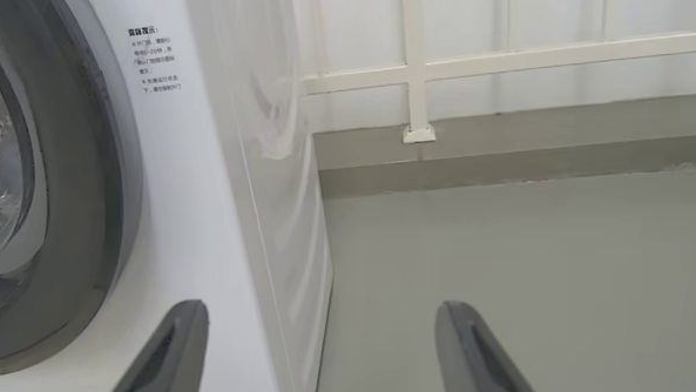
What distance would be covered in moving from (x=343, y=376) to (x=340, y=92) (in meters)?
0.62

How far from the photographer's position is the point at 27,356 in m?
0.48

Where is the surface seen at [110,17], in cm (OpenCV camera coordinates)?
(-16.1, -12.2, 38.3)

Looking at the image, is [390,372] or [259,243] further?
[390,372]

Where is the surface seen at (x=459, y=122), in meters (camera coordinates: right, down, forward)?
(0.242, -0.161, 1.301)

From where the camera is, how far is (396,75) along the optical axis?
1171 mm

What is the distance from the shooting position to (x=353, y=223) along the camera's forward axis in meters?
1.12

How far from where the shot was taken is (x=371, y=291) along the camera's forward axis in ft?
2.98

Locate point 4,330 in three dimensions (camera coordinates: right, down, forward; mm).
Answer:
(-298, 116, 470)

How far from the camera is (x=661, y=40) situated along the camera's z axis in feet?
3.80

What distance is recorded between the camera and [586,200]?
1095 mm

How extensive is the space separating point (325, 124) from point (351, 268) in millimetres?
408

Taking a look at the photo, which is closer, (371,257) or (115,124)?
(115,124)

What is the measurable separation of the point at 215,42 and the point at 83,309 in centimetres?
23.9

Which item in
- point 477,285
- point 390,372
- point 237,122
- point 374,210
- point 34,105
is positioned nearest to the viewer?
point 34,105

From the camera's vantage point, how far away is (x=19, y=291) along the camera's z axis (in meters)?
0.46

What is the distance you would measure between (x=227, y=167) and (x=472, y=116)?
96.9 cm

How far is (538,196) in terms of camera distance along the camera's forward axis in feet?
3.70

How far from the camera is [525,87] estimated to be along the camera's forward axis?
4.205 feet

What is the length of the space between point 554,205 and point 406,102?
1.217ft

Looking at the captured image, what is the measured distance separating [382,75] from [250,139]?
0.72m

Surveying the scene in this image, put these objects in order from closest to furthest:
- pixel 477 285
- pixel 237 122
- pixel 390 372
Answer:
pixel 237 122 < pixel 390 372 < pixel 477 285

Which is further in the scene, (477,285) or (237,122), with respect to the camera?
(477,285)
